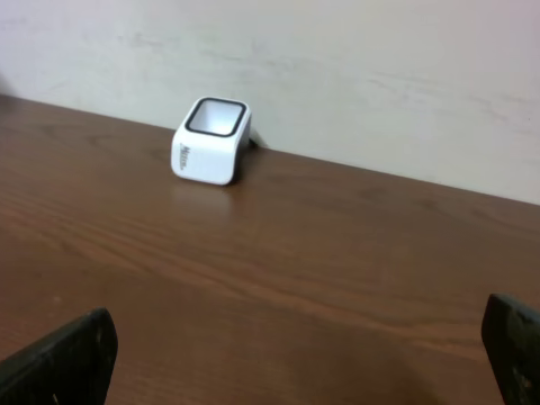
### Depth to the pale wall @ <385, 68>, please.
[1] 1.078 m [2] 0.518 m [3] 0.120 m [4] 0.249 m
[2] 0.518 m

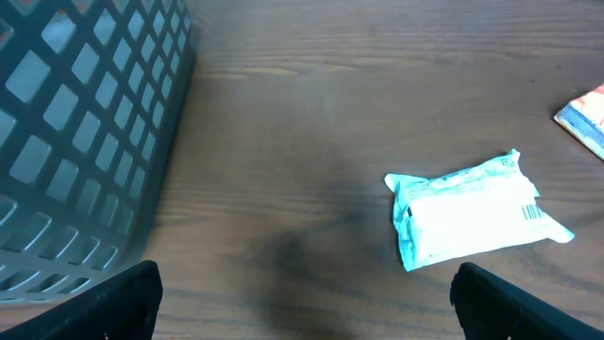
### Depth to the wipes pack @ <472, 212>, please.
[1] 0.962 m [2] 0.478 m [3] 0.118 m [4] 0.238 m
[4] 0.238 m

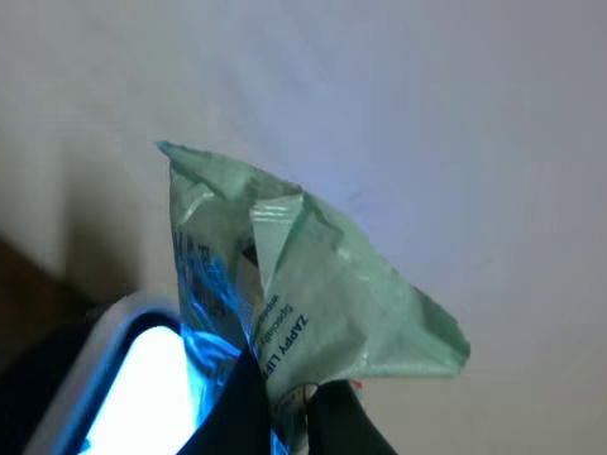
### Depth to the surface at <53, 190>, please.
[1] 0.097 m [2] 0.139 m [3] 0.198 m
[3] 0.198 m

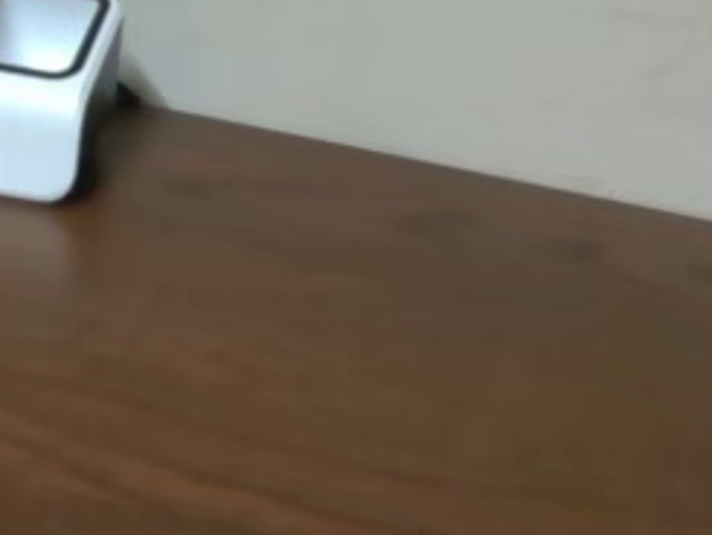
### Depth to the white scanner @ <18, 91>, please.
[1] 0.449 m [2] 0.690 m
[1] 0.449 m

